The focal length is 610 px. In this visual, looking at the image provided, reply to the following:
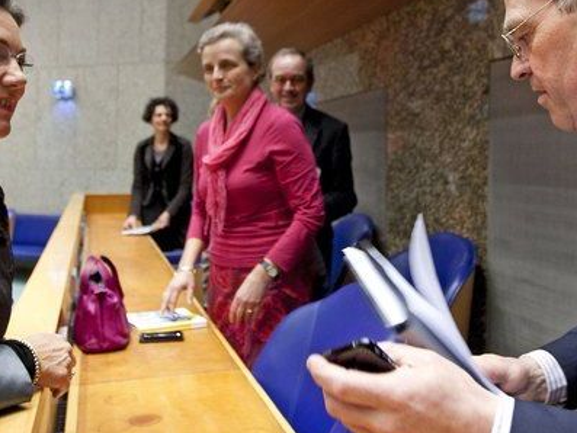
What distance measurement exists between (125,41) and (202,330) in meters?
7.50

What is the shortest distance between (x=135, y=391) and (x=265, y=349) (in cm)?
39

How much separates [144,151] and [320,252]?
3083mm

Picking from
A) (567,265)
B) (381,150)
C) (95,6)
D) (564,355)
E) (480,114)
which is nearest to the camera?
(564,355)

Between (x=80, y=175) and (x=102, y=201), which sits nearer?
(x=102, y=201)

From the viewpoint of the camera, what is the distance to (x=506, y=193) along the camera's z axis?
2.51 meters

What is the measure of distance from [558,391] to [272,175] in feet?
4.74

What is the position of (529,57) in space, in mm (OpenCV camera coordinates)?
(414, -273, 1045)

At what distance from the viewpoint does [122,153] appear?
8.72 meters

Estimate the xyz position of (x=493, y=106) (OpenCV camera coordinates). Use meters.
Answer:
(0.86, -0.46, 2.55)

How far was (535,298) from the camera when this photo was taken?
2.38 metres

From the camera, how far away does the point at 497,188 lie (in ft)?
8.38

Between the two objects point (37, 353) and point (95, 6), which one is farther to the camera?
point (95, 6)

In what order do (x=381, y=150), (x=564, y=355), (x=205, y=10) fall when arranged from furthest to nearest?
(x=205, y=10)
(x=381, y=150)
(x=564, y=355)

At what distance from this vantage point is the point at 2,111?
4.67 feet

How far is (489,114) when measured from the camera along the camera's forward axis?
258cm

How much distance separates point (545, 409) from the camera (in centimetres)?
69

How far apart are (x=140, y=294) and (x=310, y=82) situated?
1.60 metres

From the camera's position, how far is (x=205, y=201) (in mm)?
2706

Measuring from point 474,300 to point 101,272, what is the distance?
1.64 metres

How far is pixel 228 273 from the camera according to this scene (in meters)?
2.50

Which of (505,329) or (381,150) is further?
(381,150)

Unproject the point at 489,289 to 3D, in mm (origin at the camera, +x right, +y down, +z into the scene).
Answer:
(873, 319, 2666)
